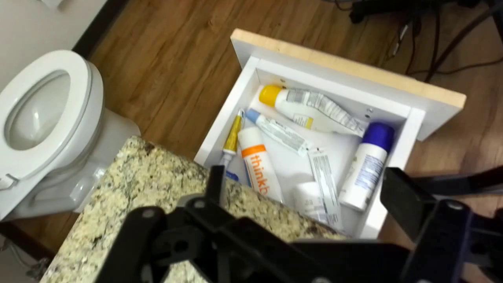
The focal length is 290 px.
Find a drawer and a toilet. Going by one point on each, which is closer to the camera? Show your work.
Drawer: pixel (379, 95), depth ≈ 41.8 cm
Toilet: pixel (63, 135), depth ≈ 82.4 cm
Compare the depths: 41.8 < 82.4
Closer to the camera: drawer
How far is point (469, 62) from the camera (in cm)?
103.1
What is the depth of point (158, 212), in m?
0.108
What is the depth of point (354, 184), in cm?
38.4
